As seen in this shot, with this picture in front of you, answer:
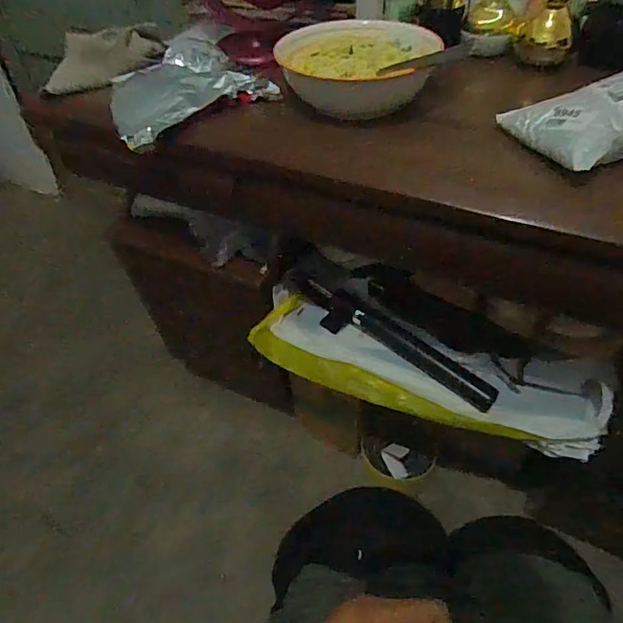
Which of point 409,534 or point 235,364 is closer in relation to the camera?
point 409,534

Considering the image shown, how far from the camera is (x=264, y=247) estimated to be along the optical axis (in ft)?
2.274

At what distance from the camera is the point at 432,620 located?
0.264 meters

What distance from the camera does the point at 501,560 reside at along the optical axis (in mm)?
385

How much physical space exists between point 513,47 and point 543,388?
17.13 inches

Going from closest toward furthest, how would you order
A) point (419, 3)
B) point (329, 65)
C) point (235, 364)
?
point (329, 65)
point (419, 3)
point (235, 364)

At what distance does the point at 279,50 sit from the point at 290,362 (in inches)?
16.20

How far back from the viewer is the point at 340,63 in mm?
498

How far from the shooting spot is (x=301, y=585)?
14.19 inches

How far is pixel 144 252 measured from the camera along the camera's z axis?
34.29 inches

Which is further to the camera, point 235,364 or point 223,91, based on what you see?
point 235,364

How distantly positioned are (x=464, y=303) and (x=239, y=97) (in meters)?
0.392

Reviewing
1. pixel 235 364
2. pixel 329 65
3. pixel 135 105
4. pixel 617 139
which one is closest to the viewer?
pixel 617 139

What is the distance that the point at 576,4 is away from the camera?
1.836 ft

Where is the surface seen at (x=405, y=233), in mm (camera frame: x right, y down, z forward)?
(134, -111, 667)

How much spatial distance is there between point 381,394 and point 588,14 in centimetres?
53.7

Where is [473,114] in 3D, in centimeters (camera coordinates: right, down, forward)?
(23.1, -28.0, 66.6)

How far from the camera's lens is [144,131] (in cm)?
51.5

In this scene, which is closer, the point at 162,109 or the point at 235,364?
the point at 162,109

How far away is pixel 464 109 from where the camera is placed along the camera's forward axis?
66.7 cm

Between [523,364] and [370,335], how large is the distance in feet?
0.696

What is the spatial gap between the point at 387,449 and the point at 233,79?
0.661 m

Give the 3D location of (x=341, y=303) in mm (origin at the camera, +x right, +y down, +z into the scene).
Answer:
(46, -12, 712)
